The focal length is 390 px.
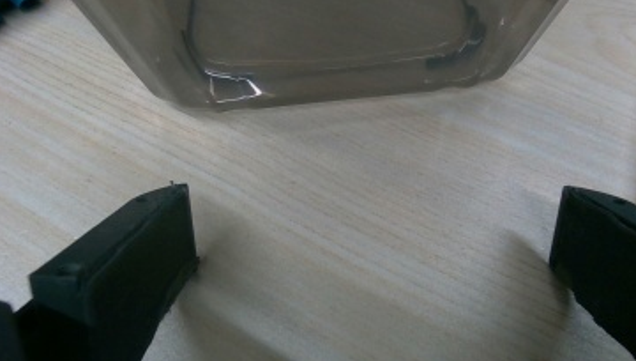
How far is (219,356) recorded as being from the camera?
9.0cm

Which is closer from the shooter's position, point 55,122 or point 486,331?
point 486,331

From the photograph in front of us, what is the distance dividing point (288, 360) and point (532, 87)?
11.0 cm

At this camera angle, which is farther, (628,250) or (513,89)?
(513,89)

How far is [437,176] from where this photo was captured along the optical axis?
108 mm

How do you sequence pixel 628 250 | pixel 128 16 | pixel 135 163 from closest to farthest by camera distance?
pixel 628 250, pixel 128 16, pixel 135 163

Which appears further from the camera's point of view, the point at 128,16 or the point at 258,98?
the point at 258,98

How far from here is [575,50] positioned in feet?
0.42

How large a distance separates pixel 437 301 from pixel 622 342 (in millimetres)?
37

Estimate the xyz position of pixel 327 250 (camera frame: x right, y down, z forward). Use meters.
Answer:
(0.003, 0.018, 0.100)

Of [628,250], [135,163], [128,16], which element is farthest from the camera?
[135,163]

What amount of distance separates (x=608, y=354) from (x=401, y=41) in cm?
10.5

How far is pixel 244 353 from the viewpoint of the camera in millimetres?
90

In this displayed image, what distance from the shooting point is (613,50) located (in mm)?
127

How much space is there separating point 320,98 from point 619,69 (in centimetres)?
10.2

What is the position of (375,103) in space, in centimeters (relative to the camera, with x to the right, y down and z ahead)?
(1.8, -2.4, 12.0)

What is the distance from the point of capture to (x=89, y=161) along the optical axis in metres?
0.11

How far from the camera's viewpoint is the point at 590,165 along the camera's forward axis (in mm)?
108

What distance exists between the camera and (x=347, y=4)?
13.6cm

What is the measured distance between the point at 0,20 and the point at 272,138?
0.354ft

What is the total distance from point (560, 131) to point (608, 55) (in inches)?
1.59

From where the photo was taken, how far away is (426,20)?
13.3 centimetres

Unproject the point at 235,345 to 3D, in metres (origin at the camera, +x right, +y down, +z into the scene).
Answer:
(-0.019, 0.038, 0.091)
